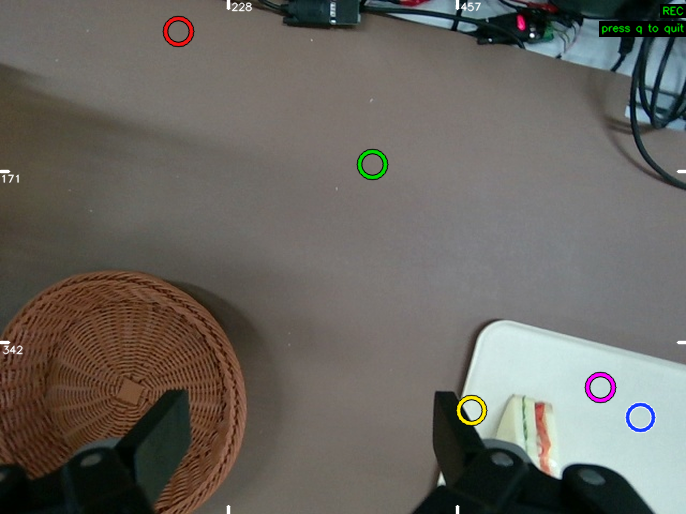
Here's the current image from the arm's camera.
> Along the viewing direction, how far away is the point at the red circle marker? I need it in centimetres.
49.8
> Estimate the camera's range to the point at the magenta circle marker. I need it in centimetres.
49.9
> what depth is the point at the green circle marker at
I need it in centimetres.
49.8
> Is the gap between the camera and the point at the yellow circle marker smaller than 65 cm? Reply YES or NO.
YES
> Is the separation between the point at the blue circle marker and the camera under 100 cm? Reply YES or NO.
YES
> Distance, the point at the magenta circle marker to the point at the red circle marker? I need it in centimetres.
66.7
